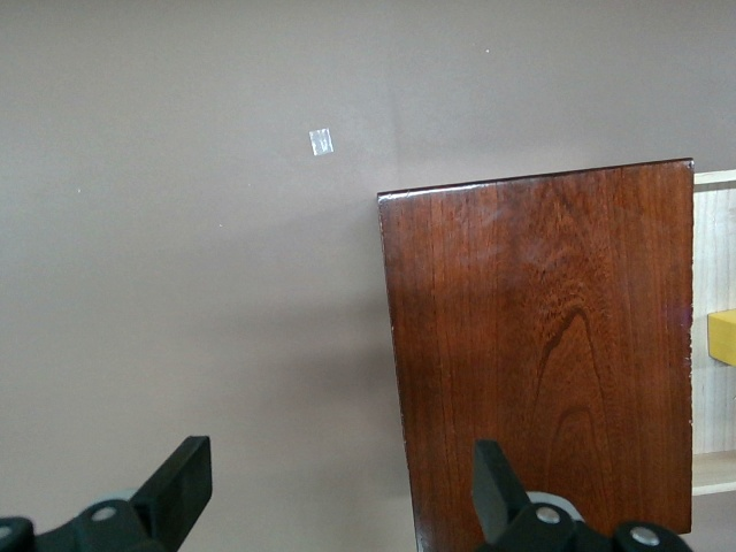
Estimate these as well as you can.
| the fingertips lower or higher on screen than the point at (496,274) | lower |
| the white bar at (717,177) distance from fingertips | 42.0 centimetres |
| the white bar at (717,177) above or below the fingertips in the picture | above |
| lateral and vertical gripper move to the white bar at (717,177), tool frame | right by 31.7 centimetres; up by 13.3 centimetres |
